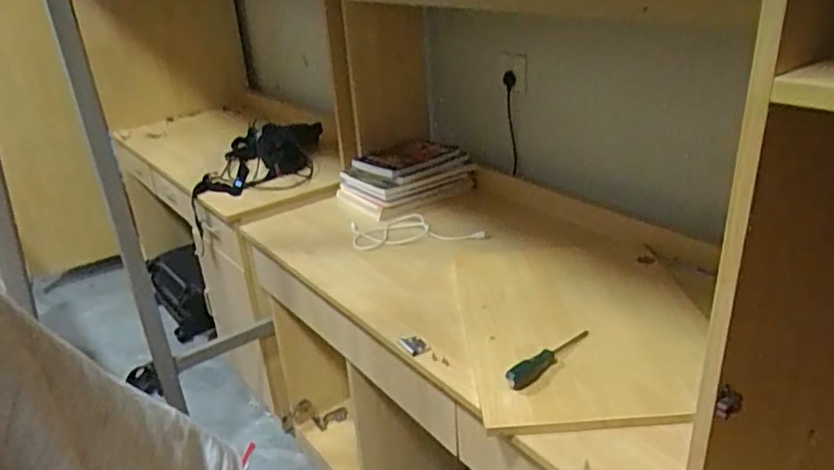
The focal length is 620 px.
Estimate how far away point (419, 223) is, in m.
1.408
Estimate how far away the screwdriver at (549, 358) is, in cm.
94.4
